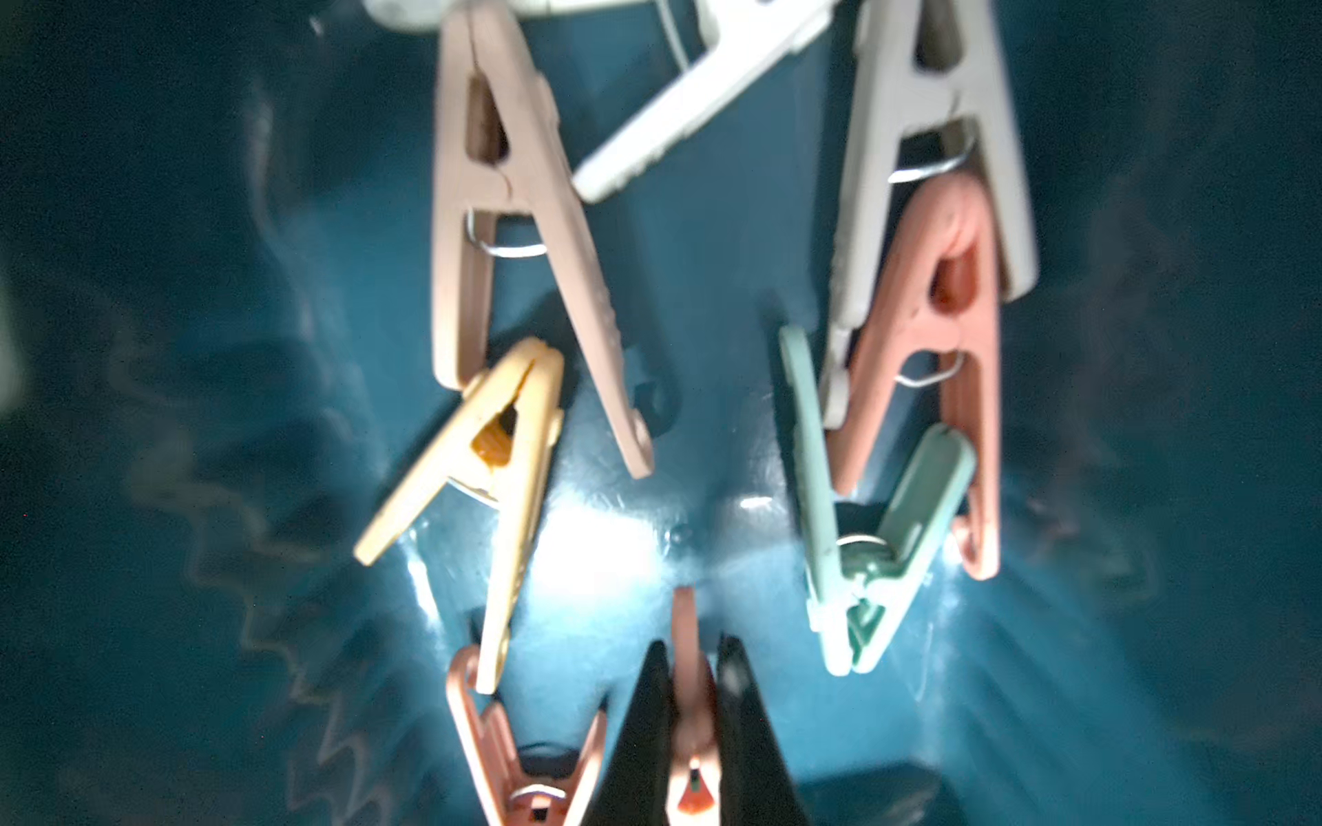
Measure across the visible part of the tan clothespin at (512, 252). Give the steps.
Actual size: about 2.9 cm
Edge pixels: (432, 275), (589, 230)
Apparent size = sqrt((589 - 432)^2 + (275 - 230)^2) = 163 px
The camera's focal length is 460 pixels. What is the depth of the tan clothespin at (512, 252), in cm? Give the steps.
Distance from the camera = focal length * actual size / apparent size = 460 * 2.9 / 163 = 8.2 cm
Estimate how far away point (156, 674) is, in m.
0.07
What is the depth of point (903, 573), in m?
0.10
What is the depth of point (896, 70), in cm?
7.5
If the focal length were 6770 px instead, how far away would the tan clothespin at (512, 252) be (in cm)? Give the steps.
Distance from the camera = focal length * actual size / apparent size = 6770 * 2.9 / 163 = 120.4 cm
